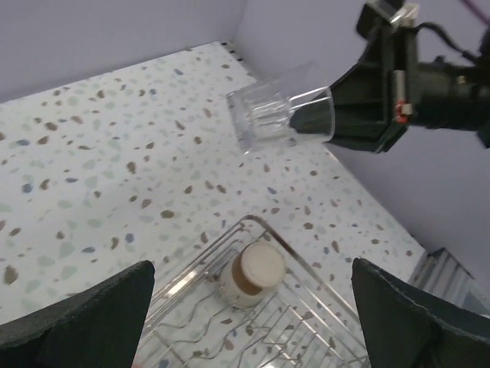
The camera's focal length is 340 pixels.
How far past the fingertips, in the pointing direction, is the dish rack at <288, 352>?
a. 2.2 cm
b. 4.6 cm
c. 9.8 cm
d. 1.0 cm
c

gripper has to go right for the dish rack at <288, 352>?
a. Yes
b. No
a

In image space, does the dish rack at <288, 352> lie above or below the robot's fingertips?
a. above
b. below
b

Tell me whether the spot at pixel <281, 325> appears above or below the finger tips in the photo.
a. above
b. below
b

